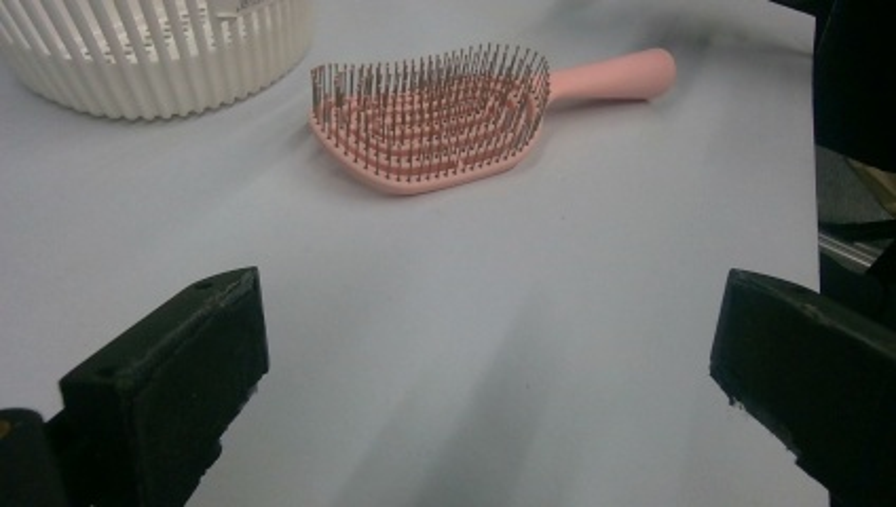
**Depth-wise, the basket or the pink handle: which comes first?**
the basket

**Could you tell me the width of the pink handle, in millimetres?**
22mm

